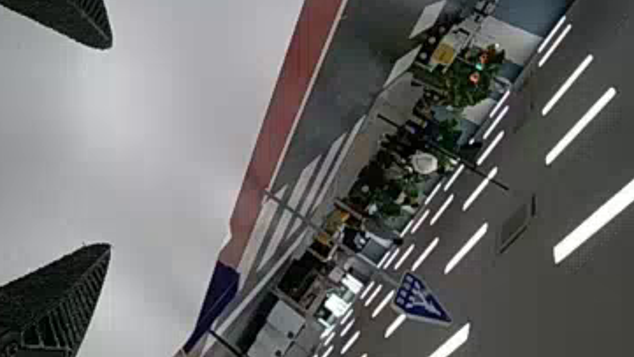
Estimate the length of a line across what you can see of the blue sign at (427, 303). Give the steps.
True size ≈ 45.4 cm
Opposite edges: (397, 288), (448, 314)
Apparent size = √((448 − 397)² + (314 − 288)²) = 57 px
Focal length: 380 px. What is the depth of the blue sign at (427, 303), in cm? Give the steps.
Distance = focal length × true size / apparent size = 380 × 45.4 / 57 = 302.7 cm
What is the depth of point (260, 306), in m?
8.36
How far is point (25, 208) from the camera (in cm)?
28.2
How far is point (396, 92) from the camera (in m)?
7.92
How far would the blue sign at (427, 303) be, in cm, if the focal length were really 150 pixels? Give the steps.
Distance = focal length × true size / apparent size = 150 × 45.4 / 57 = 119.5 cm
